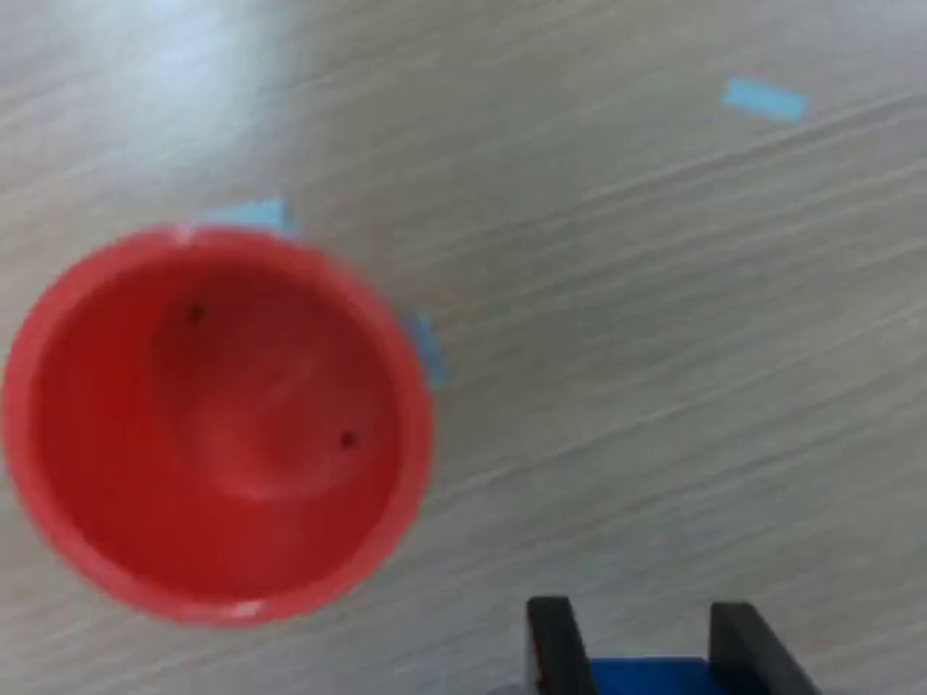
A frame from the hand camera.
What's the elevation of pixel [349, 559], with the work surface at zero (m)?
0.074 meters.
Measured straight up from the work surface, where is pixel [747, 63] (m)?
0.000 meters.
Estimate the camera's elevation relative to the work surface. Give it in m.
0.268 meters.
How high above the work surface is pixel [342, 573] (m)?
0.075 meters.
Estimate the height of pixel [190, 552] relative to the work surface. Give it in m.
0.049 meters.
